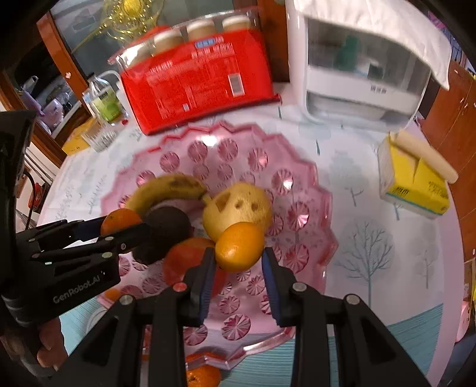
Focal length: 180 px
Question: With the camera at the origin and axes x right, y down, z forward, what are the coordinates of the pear in cm?
Answer: (0.0, 0.3, 16.0)

